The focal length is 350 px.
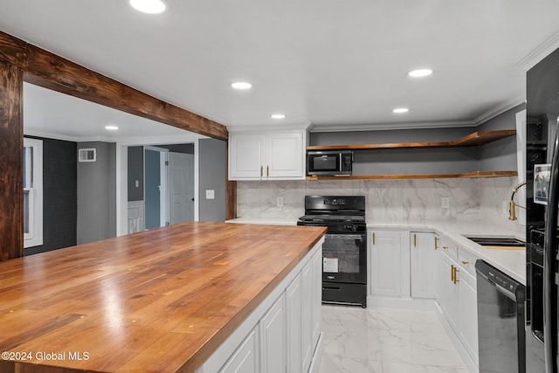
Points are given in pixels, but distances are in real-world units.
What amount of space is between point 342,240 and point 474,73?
220 centimetres

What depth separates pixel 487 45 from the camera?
1982 mm

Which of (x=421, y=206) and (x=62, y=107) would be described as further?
(x=421, y=206)

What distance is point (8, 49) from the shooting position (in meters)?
1.79

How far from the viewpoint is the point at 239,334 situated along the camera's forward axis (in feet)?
3.44

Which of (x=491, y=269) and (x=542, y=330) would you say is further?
(x=491, y=269)

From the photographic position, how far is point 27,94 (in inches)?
121

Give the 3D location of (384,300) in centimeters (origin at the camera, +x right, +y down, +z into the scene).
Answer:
(120, 130, 402)

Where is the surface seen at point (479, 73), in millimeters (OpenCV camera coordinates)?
(1396, -785, 2465)

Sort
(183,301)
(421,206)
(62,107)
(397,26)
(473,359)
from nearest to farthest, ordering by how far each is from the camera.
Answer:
(183,301) → (397,26) → (473,359) → (62,107) → (421,206)

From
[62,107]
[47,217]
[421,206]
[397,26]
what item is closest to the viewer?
[397,26]

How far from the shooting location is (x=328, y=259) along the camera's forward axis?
4070mm

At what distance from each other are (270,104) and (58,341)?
287cm

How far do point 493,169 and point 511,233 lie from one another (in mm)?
809

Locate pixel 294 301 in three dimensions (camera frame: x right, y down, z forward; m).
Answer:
(0.08, 0.61, 1.87)

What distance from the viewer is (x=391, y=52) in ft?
6.81

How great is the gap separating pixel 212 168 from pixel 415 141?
2785 mm

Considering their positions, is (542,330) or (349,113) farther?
(349,113)

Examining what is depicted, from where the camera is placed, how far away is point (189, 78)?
2564mm

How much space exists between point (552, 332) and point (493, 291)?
1222mm

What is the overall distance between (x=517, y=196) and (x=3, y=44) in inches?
151

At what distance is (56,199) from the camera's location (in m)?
5.60

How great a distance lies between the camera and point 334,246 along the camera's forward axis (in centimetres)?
405
